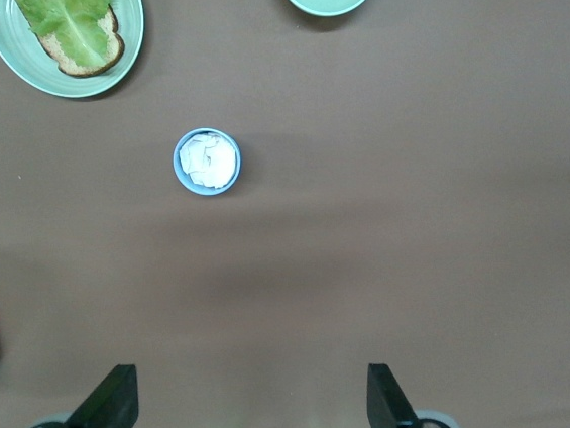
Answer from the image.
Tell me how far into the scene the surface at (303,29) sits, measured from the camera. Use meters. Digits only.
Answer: 0.528
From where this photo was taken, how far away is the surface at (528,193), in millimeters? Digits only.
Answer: 594
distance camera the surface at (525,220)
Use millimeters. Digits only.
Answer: 603
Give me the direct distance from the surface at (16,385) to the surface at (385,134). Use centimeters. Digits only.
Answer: 71.9
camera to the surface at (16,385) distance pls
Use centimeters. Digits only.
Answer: 63.4
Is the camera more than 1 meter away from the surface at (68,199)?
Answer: no
